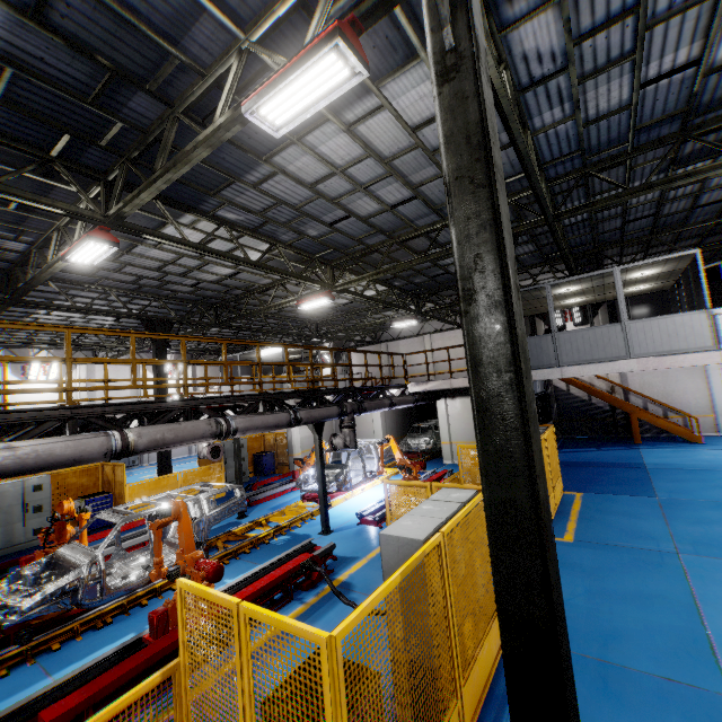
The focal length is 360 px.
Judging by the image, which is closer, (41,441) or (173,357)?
(41,441)

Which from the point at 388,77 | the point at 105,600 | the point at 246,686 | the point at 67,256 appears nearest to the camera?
the point at 246,686

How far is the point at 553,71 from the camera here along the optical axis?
20.7 feet

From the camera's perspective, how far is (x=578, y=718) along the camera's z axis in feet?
9.20

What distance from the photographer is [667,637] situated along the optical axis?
5219 mm

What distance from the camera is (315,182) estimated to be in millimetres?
8828

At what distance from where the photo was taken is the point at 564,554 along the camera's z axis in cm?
793

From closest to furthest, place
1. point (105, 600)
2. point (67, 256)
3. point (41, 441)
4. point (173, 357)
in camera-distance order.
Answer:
point (41, 441)
point (105, 600)
point (67, 256)
point (173, 357)

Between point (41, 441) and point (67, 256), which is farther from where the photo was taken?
point (67, 256)

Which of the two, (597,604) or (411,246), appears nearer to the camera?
(597,604)

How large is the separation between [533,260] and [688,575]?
13.0m

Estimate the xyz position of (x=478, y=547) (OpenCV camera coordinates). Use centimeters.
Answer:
(167, 265, 512)

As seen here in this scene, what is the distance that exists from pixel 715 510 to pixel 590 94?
10.6 metres

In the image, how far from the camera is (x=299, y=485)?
13469mm

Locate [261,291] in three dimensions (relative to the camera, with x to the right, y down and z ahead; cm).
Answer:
(-457, -317, 1652)

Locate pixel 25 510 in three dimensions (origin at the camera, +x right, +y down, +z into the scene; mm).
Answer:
(-10917, 4862, 11742)

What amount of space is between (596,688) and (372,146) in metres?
9.68

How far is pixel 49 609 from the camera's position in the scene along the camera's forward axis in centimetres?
654

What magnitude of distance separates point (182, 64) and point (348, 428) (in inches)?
355

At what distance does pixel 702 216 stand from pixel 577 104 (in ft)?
34.0

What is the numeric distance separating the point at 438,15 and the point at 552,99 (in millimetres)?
5264

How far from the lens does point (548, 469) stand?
34.7ft

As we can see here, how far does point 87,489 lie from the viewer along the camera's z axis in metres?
13.8
